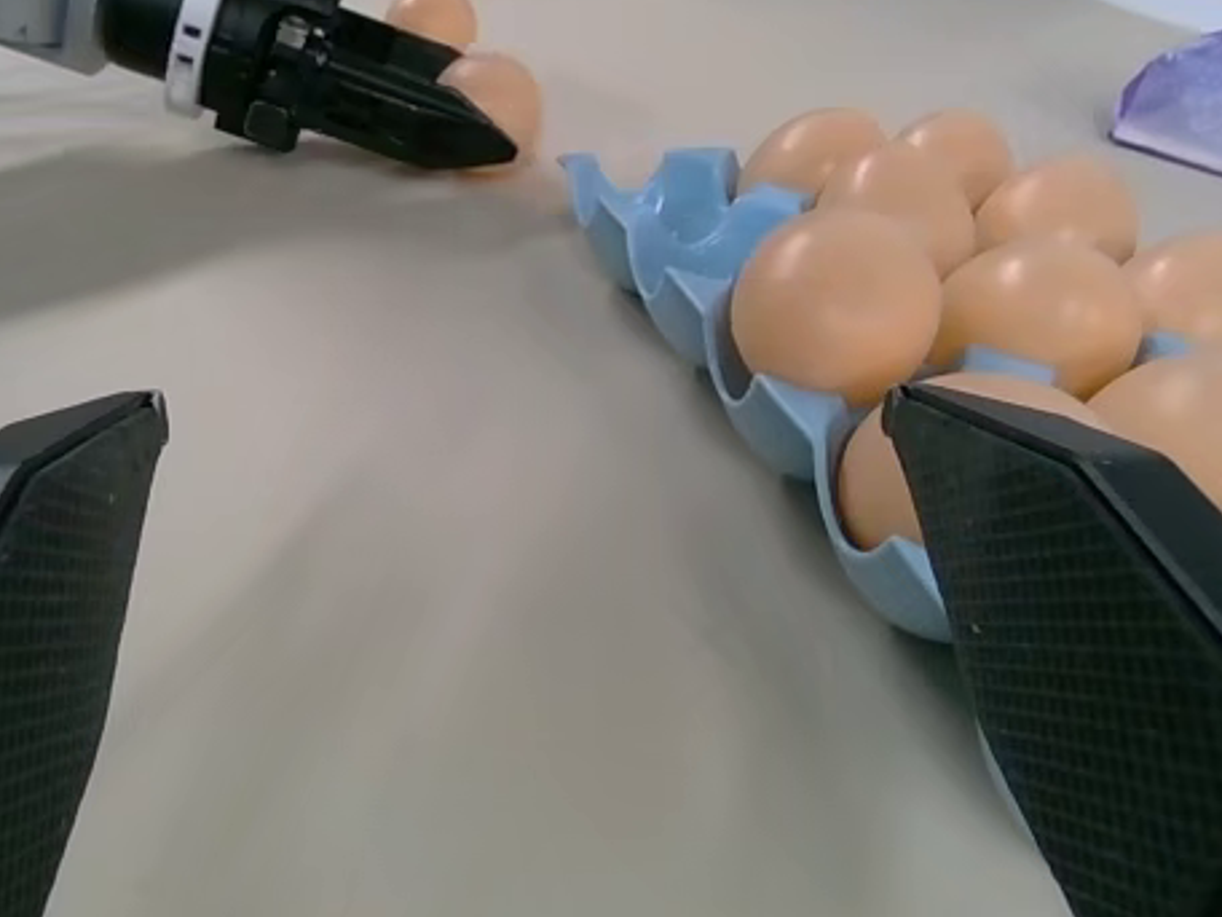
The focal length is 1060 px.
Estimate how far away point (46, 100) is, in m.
0.415
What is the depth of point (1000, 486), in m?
0.085
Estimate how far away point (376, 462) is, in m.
0.230
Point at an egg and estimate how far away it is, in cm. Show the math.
Location: (834, 296)
Edge pixels: (744, 271), (933, 330)
Apparent size = sqrt((933 - 744)**2 + (330 - 271)**2) = 198 px
True size ~ 3.9 cm
Distance from the camera = focal length * true size / apparent size = 1060 * 3.9 / 198 = 20.9 cm
